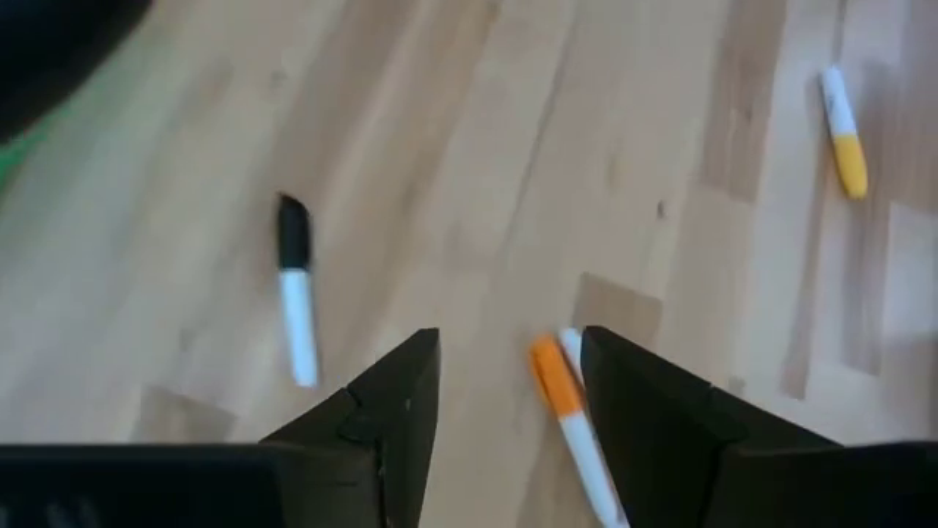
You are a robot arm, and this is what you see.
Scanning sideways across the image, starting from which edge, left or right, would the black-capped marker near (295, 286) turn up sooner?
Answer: Left
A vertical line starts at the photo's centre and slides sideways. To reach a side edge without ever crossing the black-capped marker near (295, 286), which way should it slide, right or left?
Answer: Right
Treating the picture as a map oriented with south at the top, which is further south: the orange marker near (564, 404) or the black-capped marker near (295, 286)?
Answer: The black-capped marker
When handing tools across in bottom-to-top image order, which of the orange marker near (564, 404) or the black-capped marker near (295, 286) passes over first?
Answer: The orange marker
